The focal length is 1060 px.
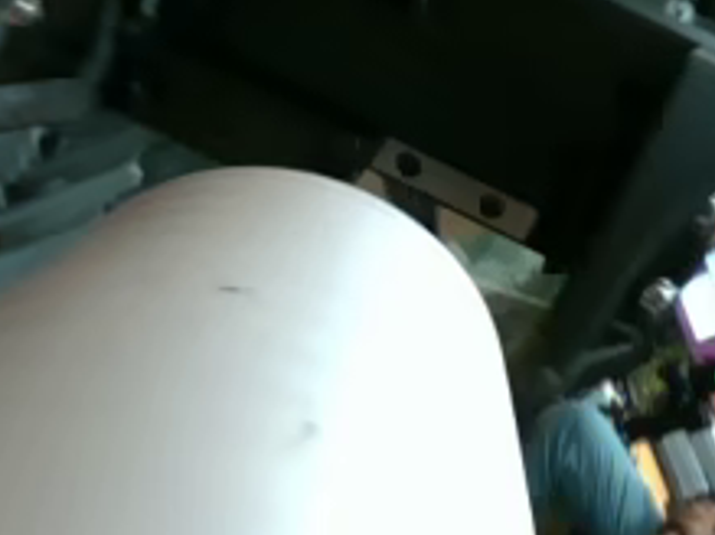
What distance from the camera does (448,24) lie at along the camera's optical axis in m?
0.203

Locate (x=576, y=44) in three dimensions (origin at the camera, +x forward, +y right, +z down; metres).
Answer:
(0.195, 0.041, -0.042)

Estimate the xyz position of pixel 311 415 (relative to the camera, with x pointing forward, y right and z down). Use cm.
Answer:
(7.5, -0.3, 1.0)

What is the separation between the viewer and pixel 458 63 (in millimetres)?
207

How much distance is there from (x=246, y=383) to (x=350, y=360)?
0.013m

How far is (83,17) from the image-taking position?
20.1 centimetres

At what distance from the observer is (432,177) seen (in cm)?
22.1

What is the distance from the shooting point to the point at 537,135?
0.209 metres

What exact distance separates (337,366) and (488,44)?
13.0cm

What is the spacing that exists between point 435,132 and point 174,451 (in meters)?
0.157

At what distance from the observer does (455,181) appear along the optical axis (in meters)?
0.220

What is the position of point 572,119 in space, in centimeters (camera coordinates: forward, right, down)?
(20.4, 4.2, -2.9)

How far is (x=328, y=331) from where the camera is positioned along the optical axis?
90mm

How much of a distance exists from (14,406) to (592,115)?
0.152 metres

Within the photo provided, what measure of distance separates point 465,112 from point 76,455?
15.7cm

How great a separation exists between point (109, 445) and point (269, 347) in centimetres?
1.9

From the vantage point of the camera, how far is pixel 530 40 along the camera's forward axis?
19.8 cm

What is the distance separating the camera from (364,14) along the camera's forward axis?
21.2 cm
